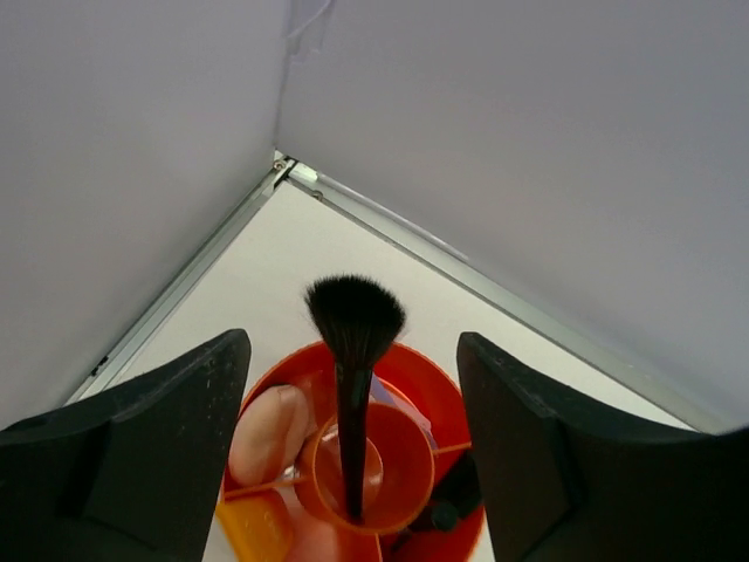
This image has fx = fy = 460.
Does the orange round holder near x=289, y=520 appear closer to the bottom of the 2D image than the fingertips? yes
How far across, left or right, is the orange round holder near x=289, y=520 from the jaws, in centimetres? 4.0 centimetres to the left
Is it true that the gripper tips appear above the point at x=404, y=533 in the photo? yes
